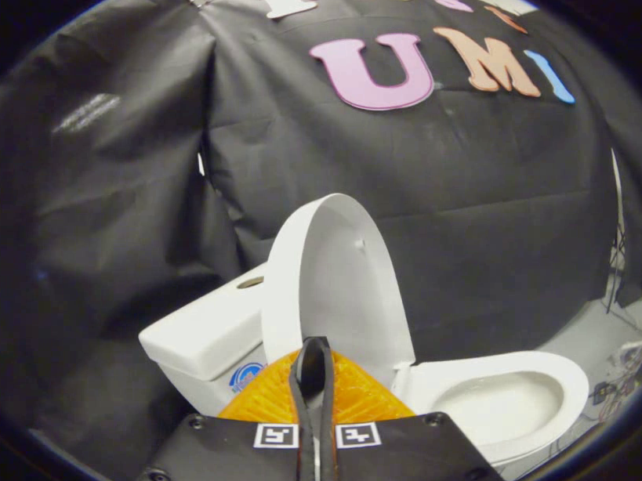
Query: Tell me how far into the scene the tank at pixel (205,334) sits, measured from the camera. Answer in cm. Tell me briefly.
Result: It's about 17.9 cm away.
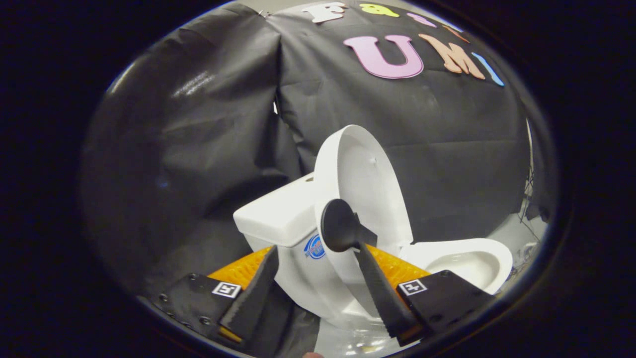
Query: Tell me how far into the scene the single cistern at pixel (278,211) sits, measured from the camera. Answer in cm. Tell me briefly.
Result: It's about 17.2 cm away.
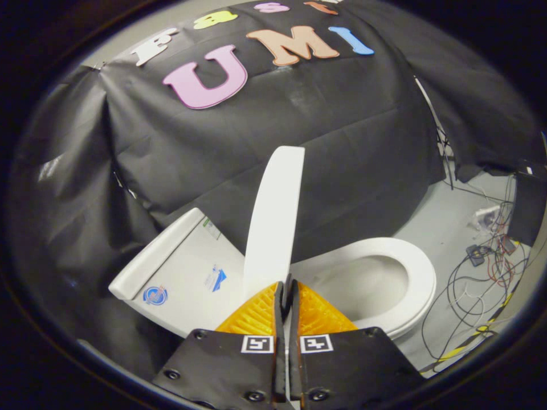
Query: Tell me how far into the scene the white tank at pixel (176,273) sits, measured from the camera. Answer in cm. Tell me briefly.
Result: It's about 30.7 cm away.
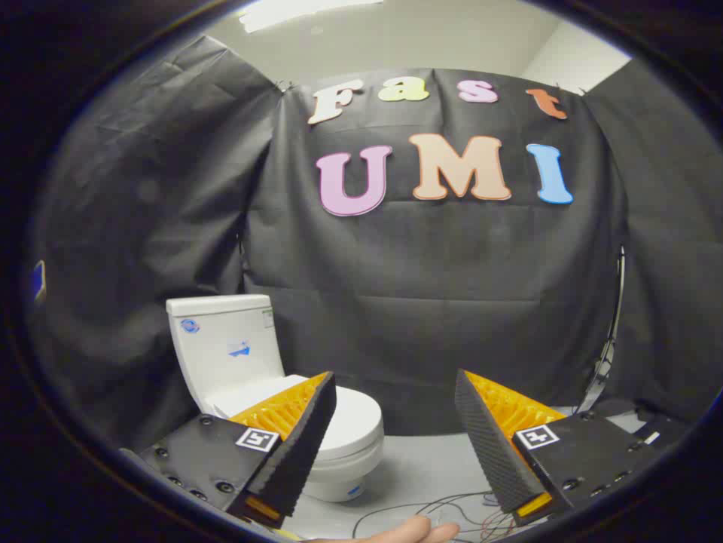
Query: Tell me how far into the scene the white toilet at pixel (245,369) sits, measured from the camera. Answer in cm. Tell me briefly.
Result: It's about 63.8 cm away.
